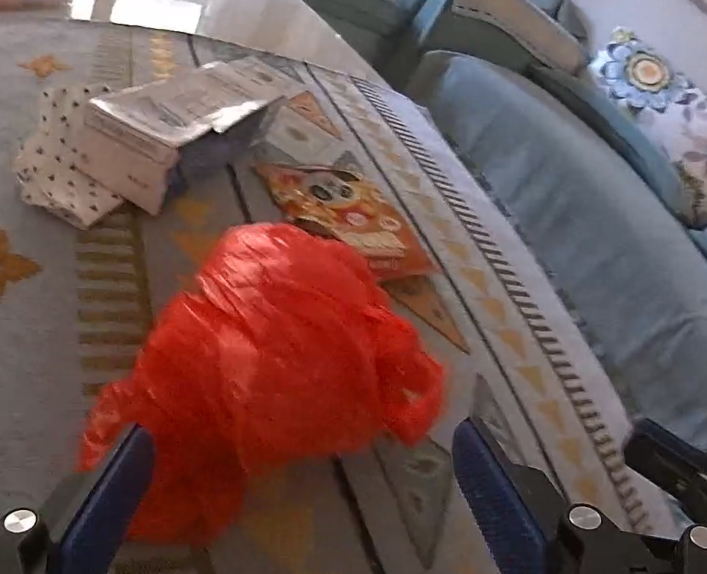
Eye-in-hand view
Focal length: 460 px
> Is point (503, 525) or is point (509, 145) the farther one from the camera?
Point (509, 145).
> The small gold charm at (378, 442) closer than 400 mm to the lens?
No small gold charm in this image.
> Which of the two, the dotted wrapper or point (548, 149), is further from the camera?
Point (548, 149).
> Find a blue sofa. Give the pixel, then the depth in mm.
(640, 263), 741 mm
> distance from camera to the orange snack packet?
267 mm.
